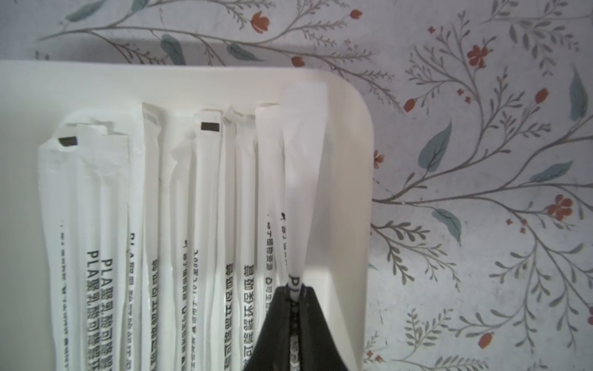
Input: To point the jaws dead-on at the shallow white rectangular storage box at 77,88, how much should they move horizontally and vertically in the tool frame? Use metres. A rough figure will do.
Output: Left 0.12m; up 0.08m
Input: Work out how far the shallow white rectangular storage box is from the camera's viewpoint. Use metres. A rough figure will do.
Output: 0.11m
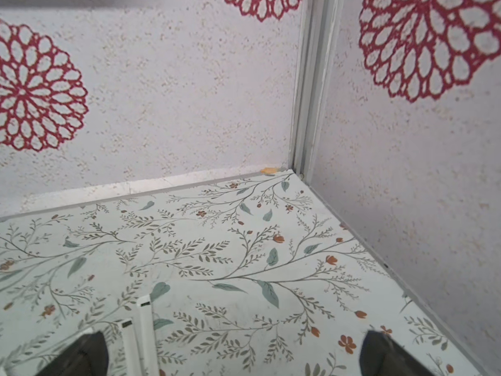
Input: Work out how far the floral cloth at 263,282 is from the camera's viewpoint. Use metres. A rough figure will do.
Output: 0.34m
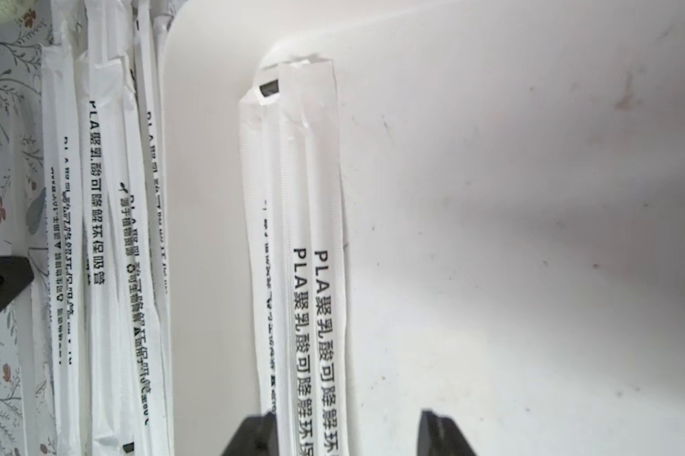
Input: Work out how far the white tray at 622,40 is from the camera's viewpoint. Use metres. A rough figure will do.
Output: 0.13m
